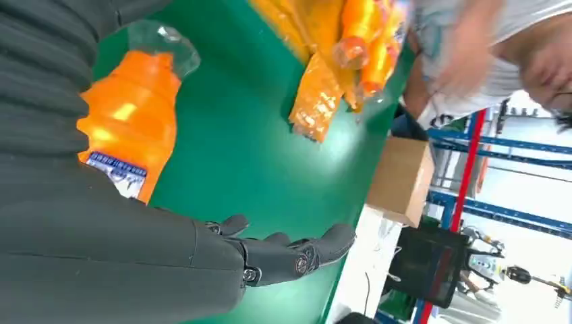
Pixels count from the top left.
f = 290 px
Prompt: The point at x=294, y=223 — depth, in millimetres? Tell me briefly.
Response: Looks like 547 mm.

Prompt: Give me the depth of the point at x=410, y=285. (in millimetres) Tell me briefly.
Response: About 1786 mm.

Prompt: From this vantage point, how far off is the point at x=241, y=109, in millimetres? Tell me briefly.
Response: Close to 382 mm.

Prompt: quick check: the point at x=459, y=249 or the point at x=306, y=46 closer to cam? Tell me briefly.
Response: The closer one is the point at x=306, y=46.

